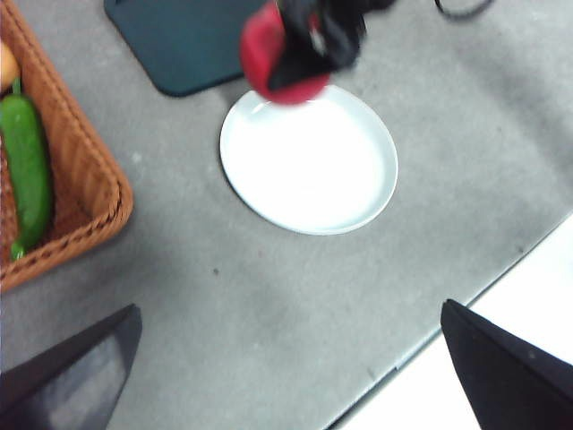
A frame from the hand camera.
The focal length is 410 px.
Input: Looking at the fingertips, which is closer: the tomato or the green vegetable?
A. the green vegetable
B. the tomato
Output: B.
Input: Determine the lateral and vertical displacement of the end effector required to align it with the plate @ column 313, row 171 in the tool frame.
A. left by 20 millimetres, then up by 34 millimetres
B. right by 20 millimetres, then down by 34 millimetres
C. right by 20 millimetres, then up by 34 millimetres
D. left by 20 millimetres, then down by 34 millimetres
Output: B.
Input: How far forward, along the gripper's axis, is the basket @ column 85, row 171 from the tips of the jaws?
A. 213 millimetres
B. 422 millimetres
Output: A.
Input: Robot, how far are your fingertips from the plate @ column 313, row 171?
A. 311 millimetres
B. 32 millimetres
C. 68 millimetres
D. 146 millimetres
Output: A.
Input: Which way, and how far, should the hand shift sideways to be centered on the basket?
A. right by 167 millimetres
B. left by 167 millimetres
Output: B.
